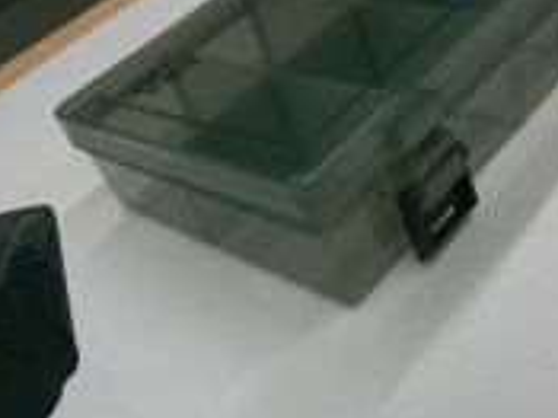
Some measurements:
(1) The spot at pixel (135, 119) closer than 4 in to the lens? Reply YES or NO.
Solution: NO
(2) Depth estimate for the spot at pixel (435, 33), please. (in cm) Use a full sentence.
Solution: Looking through the camera, the spot at pixel (435, 33) is about 20.7 cm away.
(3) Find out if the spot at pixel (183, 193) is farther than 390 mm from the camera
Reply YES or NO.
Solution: NO
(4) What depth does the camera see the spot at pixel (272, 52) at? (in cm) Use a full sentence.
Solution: Looking through the camera, the spot at pixel (272, 52) is about 31.3 cm away.
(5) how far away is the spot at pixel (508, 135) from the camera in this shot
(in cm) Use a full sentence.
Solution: The spot at pixel (508, 135) lies at roughly 23.8 cm from the camera.
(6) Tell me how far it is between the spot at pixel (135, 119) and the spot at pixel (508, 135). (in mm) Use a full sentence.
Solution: Measured point to point, the spot at pixel (135, 119) and the spot at pixel (508, 135) are 127 mm apart.
